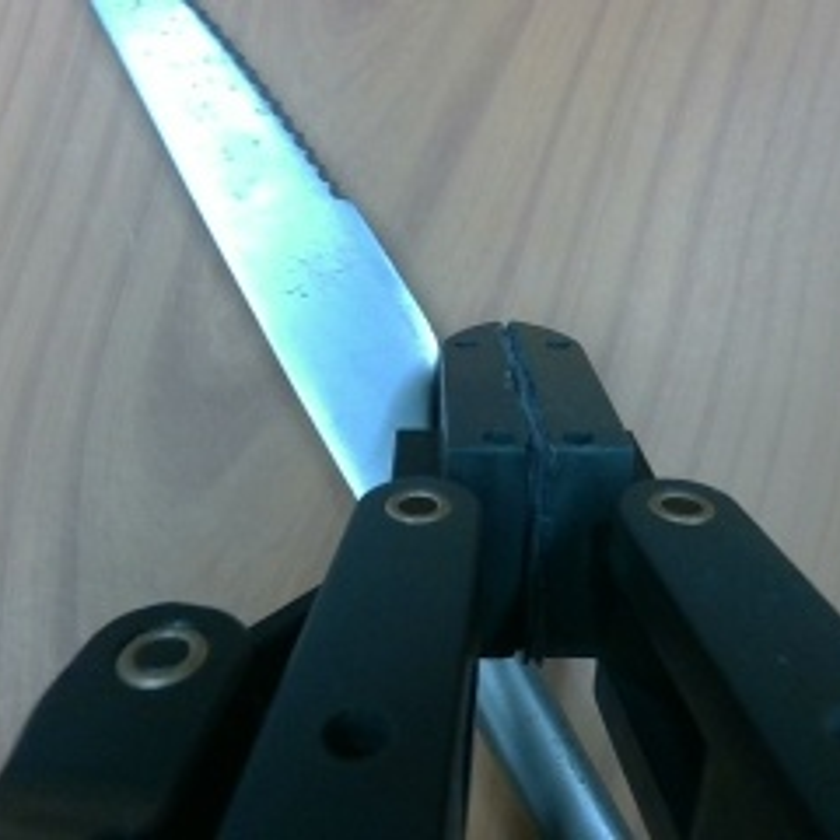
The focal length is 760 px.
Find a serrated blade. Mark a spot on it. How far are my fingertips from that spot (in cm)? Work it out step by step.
Where the fingertips would meet: at (520, 463), depth ≈ 11.2 cm
Serrated blade: at (344, 327), depth ≈ 10.5 cm
Ahead = object depth - fingertip depth = 10.5 - 11.2 = -0.7 cm
Right of the fingertips ≈ -2.5 cm
Down from the fingertips ≈ -1.9 cm
Total distance = √(ahead² + right² + down²) = √((-0.7)² + (-2.5)² + (-1.9)²) = 3.2 cm
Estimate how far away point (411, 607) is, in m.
0.061
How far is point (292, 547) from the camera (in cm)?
10.9
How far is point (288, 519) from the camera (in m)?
0.109
